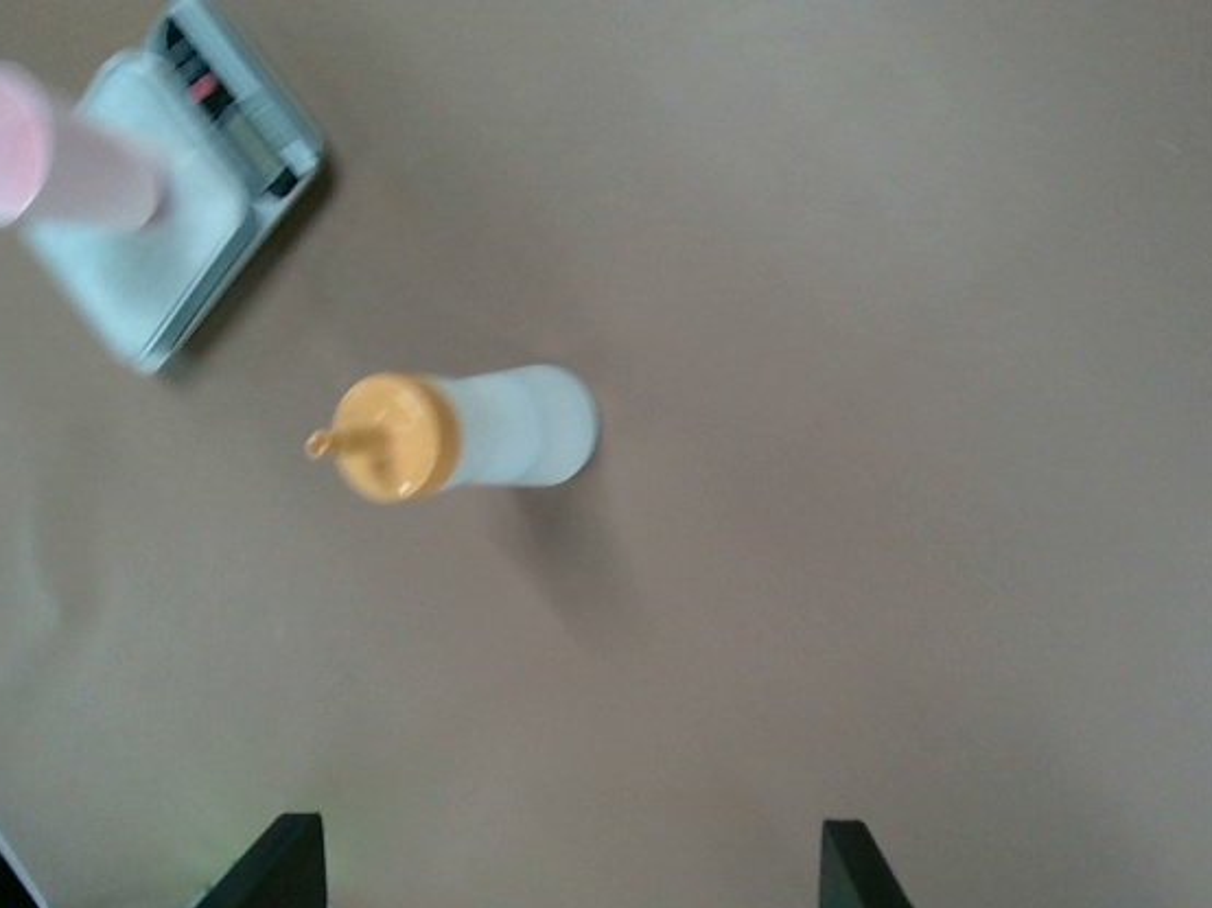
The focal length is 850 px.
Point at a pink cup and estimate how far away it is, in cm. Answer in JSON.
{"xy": [20, 158], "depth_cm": 45.4}
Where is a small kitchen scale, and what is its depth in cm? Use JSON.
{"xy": [189, 97], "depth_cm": 52.5}
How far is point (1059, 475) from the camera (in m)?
0.417
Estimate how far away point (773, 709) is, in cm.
48.3
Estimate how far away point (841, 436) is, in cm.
44.9
